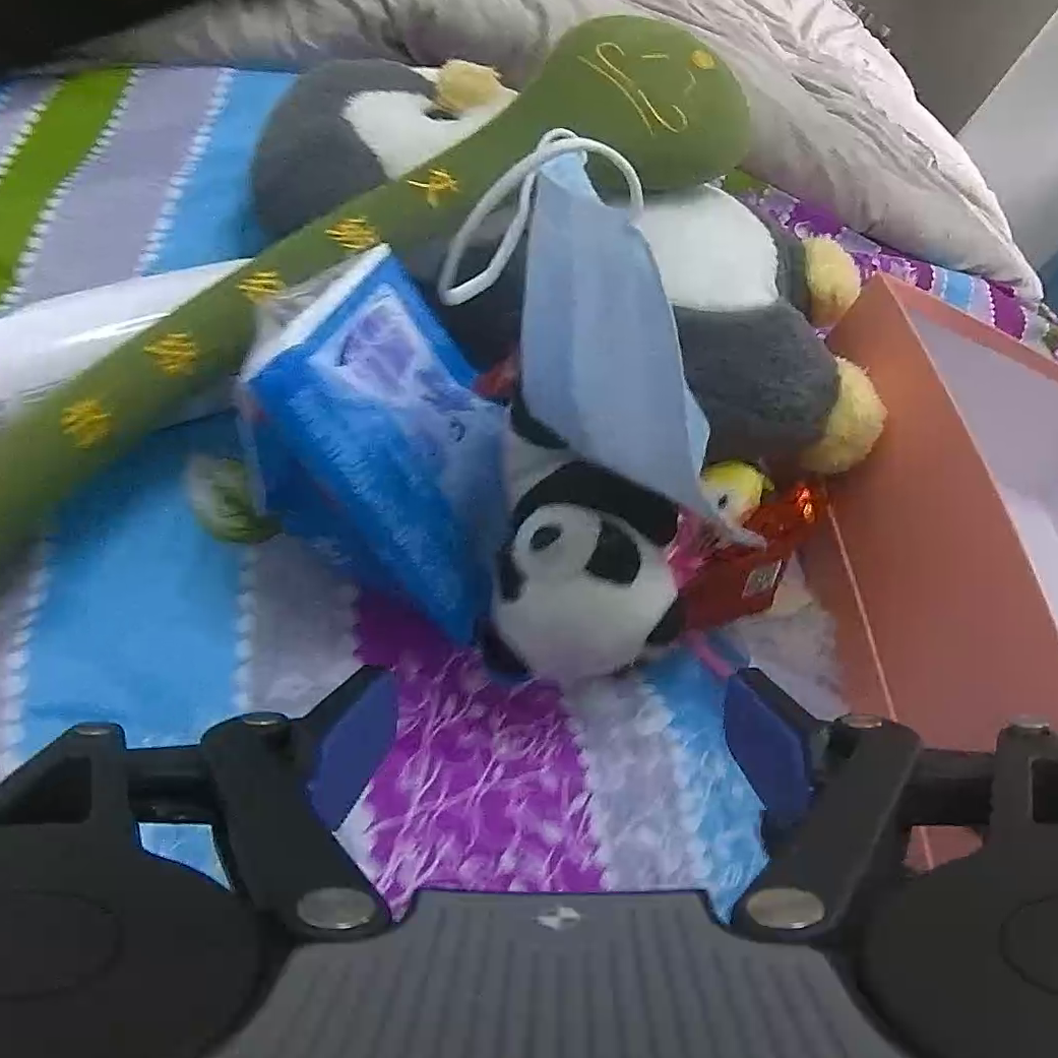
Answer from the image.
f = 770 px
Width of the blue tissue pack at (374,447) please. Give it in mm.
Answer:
108 millimeters
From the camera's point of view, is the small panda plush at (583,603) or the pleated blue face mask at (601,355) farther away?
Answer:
the small panda plush
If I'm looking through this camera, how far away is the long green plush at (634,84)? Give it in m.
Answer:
0.298 meters
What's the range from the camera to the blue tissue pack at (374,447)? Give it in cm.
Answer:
21.2 centimeters
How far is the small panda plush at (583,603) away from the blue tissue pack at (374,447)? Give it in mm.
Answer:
75 millimeters
